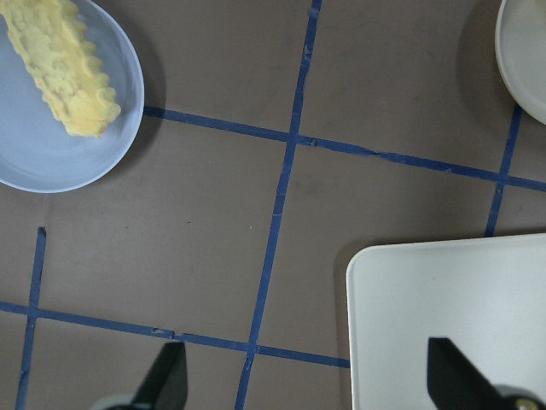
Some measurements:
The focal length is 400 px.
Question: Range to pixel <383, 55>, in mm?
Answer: 417 mm

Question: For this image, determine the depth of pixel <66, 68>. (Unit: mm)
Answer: 361 mm

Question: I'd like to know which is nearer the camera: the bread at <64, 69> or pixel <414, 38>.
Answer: the bread at <64, 69>

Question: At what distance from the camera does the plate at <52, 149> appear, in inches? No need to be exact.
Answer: 16 in

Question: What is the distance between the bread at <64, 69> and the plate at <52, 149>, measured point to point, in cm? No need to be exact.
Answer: 9 cm

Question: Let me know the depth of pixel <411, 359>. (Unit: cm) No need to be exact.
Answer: 45 cm

